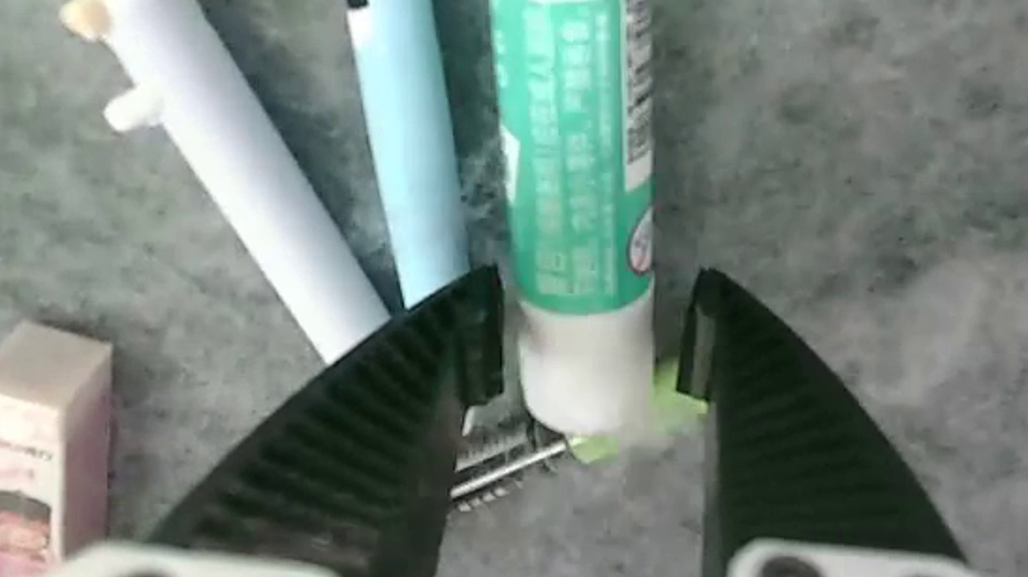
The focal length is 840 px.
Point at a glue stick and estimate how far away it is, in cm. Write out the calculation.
Pixel: (566, 91)
Edges: (500, 130), (650, 129)
Apparent size = √((650 − 500)² + (130 − 129)²) = 150 px
True size ≈ 1.9 cm
Depth = focal length × true size / apparent size = 840 × 1.9 / 150 = 10.6 cm
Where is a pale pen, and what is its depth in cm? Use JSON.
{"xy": [166, 91], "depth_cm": 11.5}
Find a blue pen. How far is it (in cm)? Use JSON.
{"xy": [380, 34], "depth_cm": 10.7}
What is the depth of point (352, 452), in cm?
9.2
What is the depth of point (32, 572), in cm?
15.0
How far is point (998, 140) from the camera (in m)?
0.120
